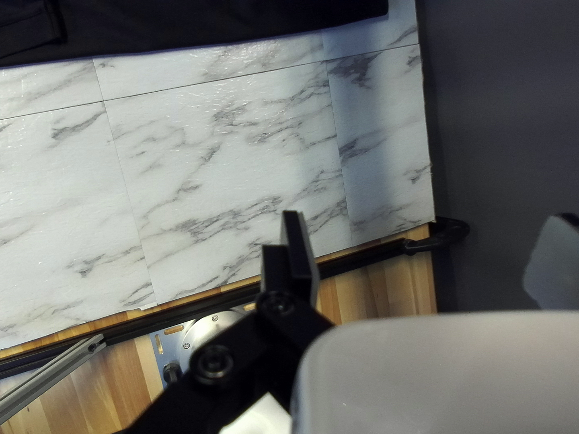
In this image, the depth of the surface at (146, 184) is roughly 53 centimetres.
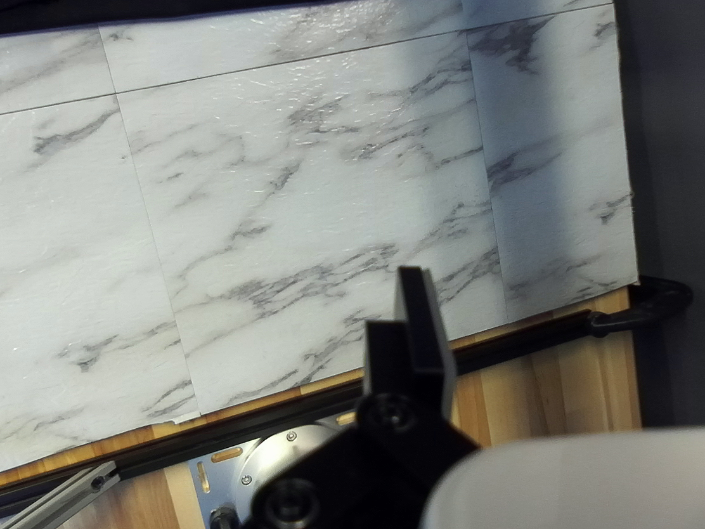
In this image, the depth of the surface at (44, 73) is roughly 50 centimetres.
